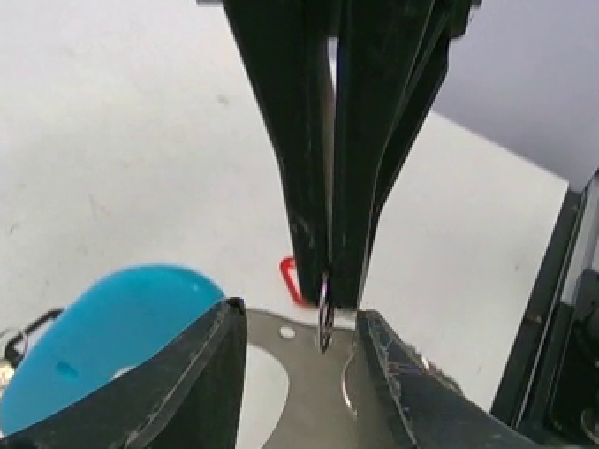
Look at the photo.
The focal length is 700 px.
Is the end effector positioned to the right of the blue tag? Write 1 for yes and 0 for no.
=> 1
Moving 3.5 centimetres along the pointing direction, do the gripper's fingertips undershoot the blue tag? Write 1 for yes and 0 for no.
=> 0
